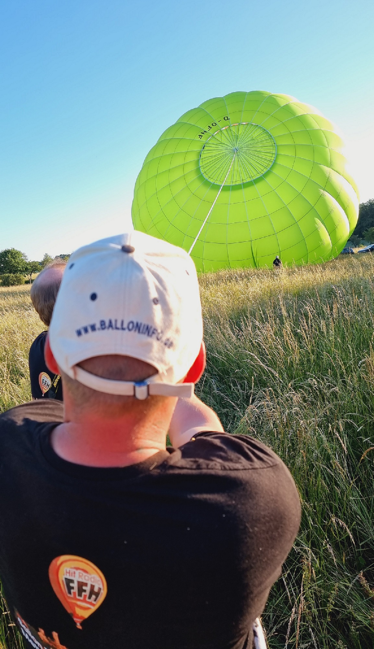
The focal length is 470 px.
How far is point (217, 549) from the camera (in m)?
0.89
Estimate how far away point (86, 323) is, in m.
0.95
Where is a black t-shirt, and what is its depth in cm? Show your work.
Location: (42, 372)
Opposite edges: (35, 338), (49, 398)
Size in pixels = sqrt((49 - 35)**2 + (398 - 338)**2) = 62 px
True size ~ 27.4 cm
Distance = focal length * true size / size in pixels = 470 * 27.4 / 62 = 207.7 cm
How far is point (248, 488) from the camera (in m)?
0.93
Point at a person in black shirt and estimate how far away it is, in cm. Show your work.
Location: (36, 349)
Opposite edges: (40, 397), (47, 265)
Size in pixels = sqrt((47 - 40)**2 + (397 - 265)**2) = 132 px
True size ~ 59.2 cm
Distance = focal length * true size / size in pixels = 470 * 59.2 / 132 = 210.8 cm
